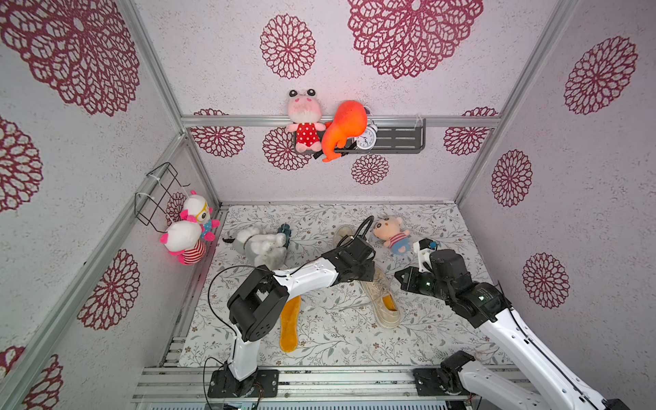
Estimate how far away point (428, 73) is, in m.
0.843
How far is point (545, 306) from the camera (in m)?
0.797
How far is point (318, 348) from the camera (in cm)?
82.3
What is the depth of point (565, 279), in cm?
72.5
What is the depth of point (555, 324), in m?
0.759
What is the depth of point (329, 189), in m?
1.228
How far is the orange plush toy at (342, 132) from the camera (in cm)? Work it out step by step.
Actual span ≈ 21.1 cm
Edge pixels: (328, 161), (357, 103)
Span in the image = √((357 − 328)² + (161 − 103)²) = 65 px
Focal length ≈ 250 px
Distance from the camera = focal length × actual span ÷ span in the image = 250 × 21.1 ÷ 65 = 81.2 cm
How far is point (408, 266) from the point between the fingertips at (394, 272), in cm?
10.6
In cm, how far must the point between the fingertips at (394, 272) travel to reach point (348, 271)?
16.7
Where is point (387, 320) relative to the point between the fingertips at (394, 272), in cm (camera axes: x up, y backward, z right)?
-17.2, -7.6, -0.4
